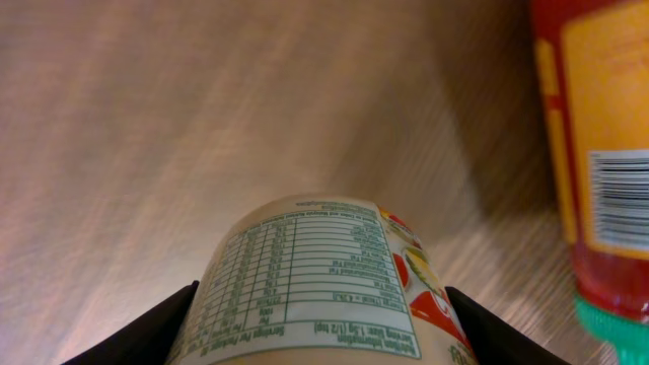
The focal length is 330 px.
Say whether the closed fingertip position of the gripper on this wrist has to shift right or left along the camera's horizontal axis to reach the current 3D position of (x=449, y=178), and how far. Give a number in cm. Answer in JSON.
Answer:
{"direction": "right", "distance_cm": 5.8}

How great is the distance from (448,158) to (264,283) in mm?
111

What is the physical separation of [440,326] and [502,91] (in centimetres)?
11.9

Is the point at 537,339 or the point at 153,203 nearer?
the point at 537,339

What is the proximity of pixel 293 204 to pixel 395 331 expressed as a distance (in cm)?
4.1

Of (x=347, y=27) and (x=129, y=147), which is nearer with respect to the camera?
(x=347, y=27)

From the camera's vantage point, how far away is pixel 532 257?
0.143 metres

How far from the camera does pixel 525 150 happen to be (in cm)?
14.3

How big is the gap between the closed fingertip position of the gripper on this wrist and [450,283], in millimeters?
82

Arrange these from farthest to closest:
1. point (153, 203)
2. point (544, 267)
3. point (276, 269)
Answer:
1. point (153, 203)
2. point (544, 267)
3. point (276, 269)

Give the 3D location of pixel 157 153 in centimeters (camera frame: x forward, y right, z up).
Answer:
(17.8, -8.9, 1.5)

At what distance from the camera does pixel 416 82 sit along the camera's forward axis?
151mm

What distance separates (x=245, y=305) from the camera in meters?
0.065

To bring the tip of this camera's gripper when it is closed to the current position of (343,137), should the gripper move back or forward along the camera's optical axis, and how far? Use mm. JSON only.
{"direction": "forward", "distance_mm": 63}

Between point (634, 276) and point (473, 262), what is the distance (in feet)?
0.182

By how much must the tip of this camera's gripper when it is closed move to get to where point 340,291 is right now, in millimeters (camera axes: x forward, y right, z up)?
(-31, 4, 13)

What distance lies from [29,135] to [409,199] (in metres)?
0.221

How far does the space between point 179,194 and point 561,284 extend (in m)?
0.187

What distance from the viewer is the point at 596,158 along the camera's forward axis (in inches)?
3.99

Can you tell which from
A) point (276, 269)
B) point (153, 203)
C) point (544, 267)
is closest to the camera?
point (276, 269)

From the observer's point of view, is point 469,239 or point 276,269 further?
point 469,239

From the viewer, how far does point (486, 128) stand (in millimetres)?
146

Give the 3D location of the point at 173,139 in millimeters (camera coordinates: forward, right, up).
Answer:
(176, -79, 23)

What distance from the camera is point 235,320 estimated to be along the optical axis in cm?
6.3

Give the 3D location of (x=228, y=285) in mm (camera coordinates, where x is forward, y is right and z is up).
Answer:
(72, -20, -23)

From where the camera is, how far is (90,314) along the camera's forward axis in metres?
0.188

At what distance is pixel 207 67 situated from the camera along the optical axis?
171 millimetres
